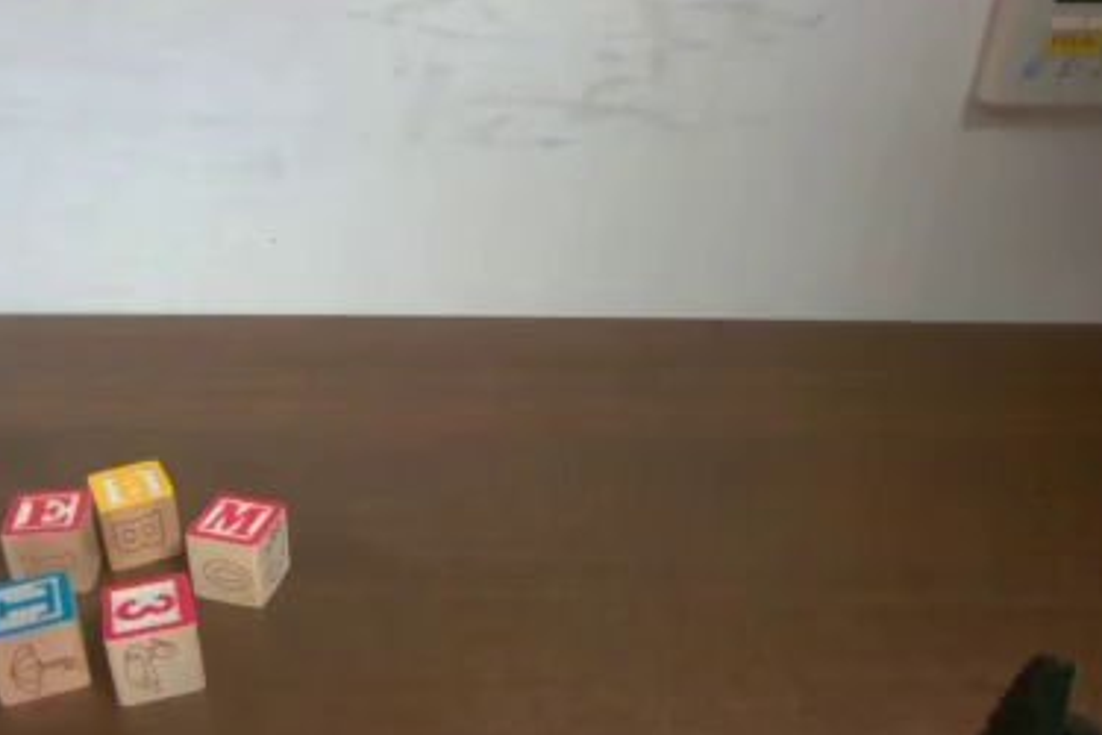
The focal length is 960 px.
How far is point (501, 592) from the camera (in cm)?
38.6
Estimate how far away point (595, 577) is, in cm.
39.4
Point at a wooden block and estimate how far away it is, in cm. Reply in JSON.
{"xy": [242, 533], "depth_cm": 36.7}
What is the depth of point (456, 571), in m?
0.397
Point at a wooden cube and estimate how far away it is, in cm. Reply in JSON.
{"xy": [33, 645], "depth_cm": 32.3}
